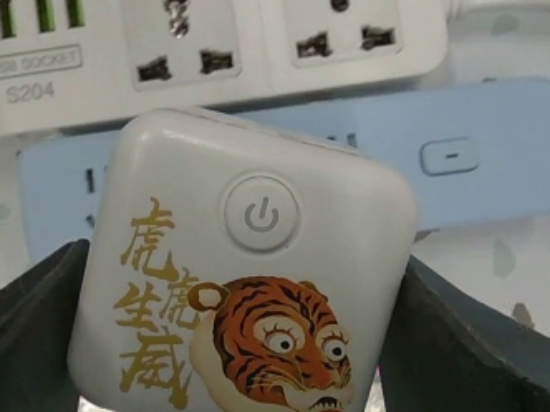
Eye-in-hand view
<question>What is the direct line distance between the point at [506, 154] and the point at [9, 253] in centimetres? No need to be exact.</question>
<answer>17 cm</answer>
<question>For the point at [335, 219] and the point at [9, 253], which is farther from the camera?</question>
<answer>the point at [9, 253]</answer>
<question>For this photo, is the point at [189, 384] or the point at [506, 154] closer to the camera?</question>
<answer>the point at [189, 384]</answer>
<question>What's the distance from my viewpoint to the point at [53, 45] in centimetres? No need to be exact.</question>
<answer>20 cm</answer>
